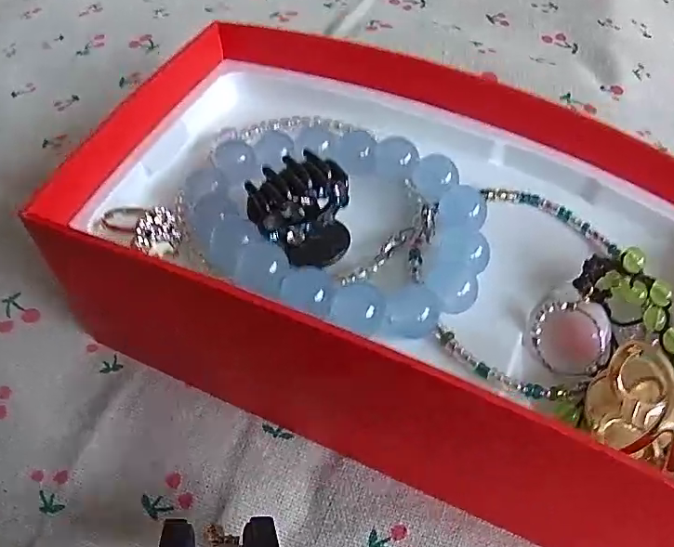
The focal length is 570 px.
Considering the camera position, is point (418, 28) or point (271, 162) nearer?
point (271, 162)

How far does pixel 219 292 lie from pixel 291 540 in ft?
0.219

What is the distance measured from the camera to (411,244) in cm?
14.0

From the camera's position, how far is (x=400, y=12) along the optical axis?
276 mm

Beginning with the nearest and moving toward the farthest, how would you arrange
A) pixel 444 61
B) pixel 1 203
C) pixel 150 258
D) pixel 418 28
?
pixel 150 258 → pixel 1 203 → pixel 444 61 → pixel 418 28

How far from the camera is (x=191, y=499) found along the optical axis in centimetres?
13.5

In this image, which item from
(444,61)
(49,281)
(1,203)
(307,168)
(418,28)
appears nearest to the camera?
(307,168)

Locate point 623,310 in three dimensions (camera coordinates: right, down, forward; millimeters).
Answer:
(70, 6, 128)

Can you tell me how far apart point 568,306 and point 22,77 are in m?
0.272

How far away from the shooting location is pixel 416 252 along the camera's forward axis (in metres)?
0.139

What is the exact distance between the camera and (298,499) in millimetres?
137

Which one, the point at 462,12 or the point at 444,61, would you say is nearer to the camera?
the point at 444,61

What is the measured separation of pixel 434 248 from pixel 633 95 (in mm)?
184

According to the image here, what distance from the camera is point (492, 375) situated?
4.80 inches

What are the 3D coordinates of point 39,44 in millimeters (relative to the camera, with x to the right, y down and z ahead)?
(-158, -139, 276)

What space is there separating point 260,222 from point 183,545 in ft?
0.243

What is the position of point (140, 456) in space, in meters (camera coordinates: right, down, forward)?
(-0.052, 0.049, 0.141)

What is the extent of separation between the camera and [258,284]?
0.126 meters

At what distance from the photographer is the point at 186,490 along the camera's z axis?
0.137 metres

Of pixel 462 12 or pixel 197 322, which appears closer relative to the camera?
pixel 197 322

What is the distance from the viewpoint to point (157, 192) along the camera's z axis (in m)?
0.148

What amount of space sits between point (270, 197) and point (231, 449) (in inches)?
2.63

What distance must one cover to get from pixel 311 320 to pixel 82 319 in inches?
3.33
